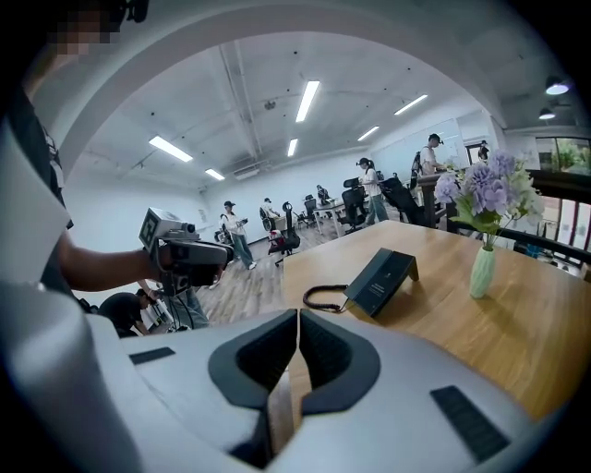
the spot at pixel column 265, row 151 depth: 4.42 metres
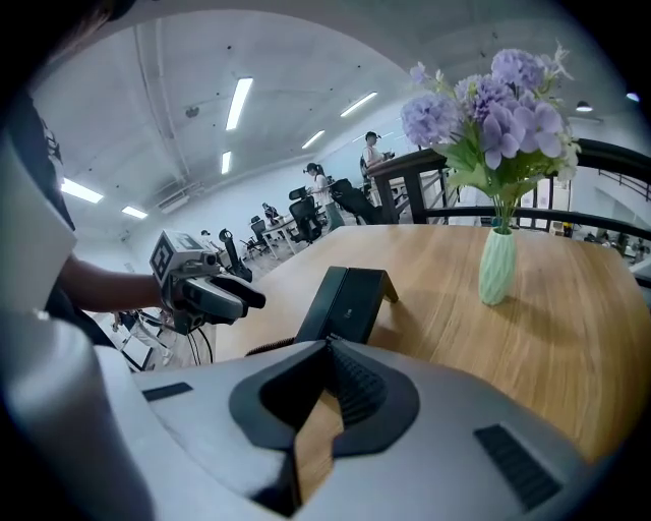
the spot at pixel column 260, row 327 depth: 0.39 metres
